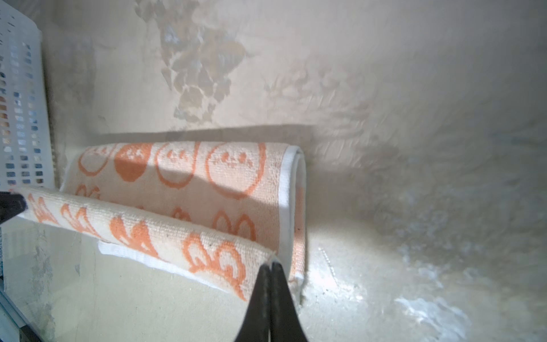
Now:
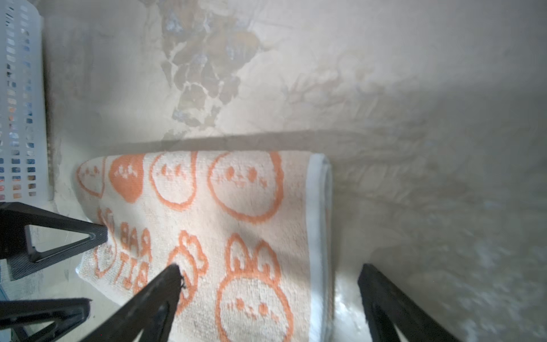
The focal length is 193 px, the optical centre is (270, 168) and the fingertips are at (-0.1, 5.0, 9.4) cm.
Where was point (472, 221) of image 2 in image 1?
[402, 174]
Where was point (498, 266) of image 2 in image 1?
[419, 203]
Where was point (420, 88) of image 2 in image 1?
[363, 81]
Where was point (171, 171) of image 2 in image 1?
[176, 154]
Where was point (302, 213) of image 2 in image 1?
[276, 187]
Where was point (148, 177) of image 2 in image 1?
[154, 159]
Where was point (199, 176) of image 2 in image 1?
[199, 159]
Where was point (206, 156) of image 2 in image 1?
[207, 144]
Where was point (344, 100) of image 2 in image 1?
[311, 93]
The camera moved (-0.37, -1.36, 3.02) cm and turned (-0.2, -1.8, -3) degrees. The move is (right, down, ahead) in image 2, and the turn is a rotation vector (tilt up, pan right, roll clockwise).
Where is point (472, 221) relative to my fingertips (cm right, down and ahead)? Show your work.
Same point in image 1: (402, 174)
Lens distortion: small
With the camera's turn undone = (402, 174) rotated by (0.2, 1.8, 3) degrees = (411, 181)
Parallax in x = 411 - 472 = -61 px
Pixels from centre = 411 - 270 = 141 px
Depth = (focal length * move right - pixels from centre * move ahead) / parallax = (193 * (-0.37) - 141 * 3.02) / (-61) = (-71.41 - 425.82) / (-61) = -497.23 / (-61) = 8.2 cm
Right of the camera: about 8.7 cm
Down from the camera: about 2.1 cm
Offset = (right, down, depth) - fingertips = (8.7, 2.1, 8.2) - (-0.1, 5.0, 9.4) = (8.8, -2.9, -1.2) cm
Would closing now pinch that exact spot? no
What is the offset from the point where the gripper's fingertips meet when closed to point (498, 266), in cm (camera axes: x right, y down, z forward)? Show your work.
Same point in image 1: (419, 203)
Lens distortion: small
With the camera's turn undone = (419, 203) rotated by (0.2, 1.8, 3) degrees = (427, 211)
Parallax in x = 427 - 498 = -71 px
Pixels from centre = 427 - 270 = 157 px
Depth = (focal length * move right - pixels from centre * move ahead) / parallax = (193 * (-0.37) - 157 * 3.02) / (-71) = (-71.41 - 474.14) / (-71) = -545.55 / (-71) = 7.7 cm
Right of the camera: about 9.1 cm
Down from the camera: about 3.7 cm
Offset = (right, down, depth) - fingertips = (9.1, 3.7, 7.7) - (-0.1, 5.0, 9.4) = (9.2, -1.3, -1.7) cm
Would closing now pinch that exact spot? no
